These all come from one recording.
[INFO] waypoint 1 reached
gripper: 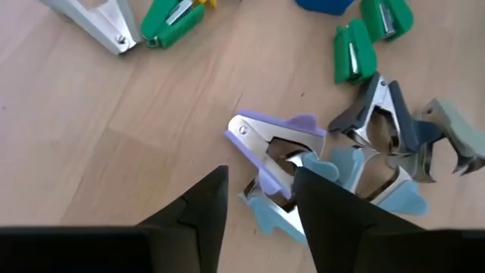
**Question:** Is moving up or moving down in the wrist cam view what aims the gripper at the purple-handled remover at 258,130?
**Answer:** Up.

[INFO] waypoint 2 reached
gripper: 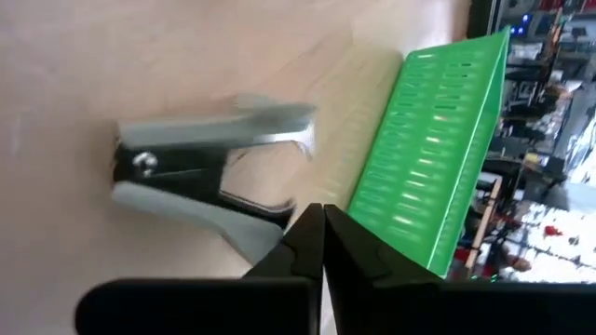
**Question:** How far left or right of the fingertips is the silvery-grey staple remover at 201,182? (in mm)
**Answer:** Left 37 millimeters.

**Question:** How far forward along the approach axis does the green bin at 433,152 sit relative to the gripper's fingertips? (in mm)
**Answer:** 67 millimeters.

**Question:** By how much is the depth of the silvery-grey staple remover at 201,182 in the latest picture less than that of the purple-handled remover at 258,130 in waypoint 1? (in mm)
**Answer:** 53 millimeters.

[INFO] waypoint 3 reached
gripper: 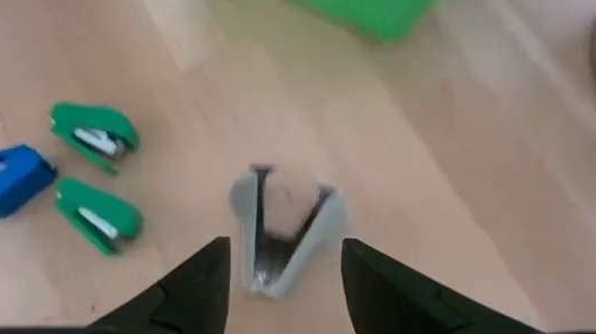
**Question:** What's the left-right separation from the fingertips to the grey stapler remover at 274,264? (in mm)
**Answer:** Left 2 millimeters.

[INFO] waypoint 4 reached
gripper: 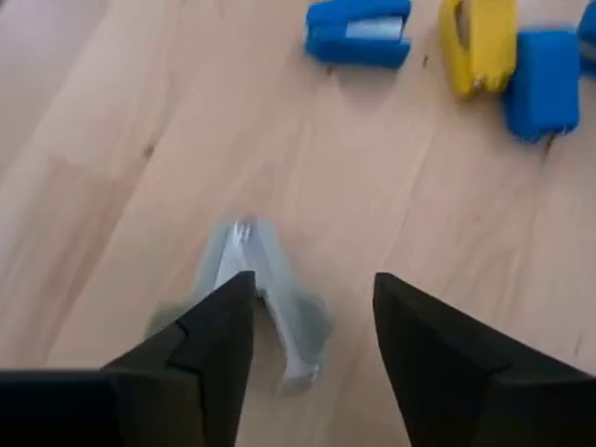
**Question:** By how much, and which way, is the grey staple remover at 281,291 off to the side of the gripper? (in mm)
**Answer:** Left 11 millimeters.

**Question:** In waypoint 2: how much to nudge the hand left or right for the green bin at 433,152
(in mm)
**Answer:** Right 66 millimeters.

